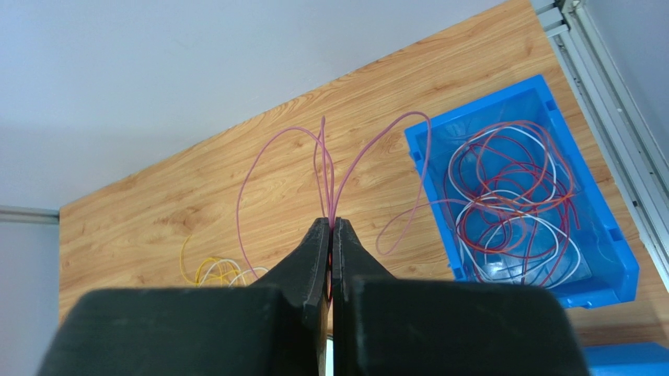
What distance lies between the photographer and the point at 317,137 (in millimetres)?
575

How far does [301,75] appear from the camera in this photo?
552 mm

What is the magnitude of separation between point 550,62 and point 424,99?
16.8 cm

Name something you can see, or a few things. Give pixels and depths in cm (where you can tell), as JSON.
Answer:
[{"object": "blue bin", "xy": [621, 266], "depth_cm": 29.8}, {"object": "thin pink-purple cable", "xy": [254, 163]}]

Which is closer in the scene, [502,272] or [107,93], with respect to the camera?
[502,272]

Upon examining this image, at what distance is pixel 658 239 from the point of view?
0.391 meters

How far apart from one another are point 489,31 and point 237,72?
37.6 centimetres

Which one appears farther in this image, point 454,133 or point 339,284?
point 454,133

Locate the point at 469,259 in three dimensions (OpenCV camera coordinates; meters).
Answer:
(0.182, 0.096, 0.439)

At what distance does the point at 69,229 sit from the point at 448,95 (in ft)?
3.014

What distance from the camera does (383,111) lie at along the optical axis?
53.4 cm

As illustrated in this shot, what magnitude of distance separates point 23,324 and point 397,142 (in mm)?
929

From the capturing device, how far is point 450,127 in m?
0.396

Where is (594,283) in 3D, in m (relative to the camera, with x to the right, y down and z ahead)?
(0.286, 0.104, 0.360)

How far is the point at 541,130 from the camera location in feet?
1.233

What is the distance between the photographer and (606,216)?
11.98 inches

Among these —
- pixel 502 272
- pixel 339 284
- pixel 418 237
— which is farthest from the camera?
pixel 418 237

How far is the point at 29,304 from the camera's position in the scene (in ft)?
2.583
